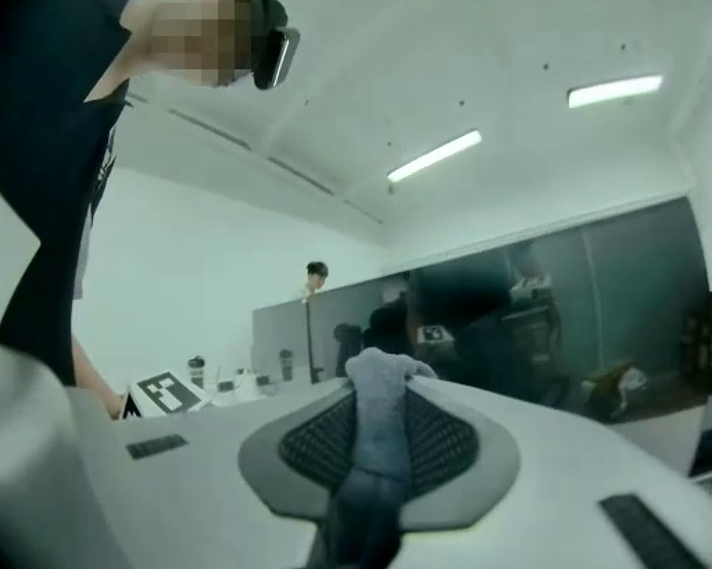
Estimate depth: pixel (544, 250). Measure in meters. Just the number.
0.16
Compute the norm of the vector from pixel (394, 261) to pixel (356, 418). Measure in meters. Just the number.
4.29
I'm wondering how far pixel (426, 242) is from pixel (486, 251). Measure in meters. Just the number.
3.76
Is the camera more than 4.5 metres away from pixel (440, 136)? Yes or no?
no
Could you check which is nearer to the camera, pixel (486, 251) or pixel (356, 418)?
pixel (356, 418)
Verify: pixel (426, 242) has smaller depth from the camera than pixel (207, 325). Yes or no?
no
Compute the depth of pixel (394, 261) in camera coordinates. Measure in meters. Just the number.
4.27
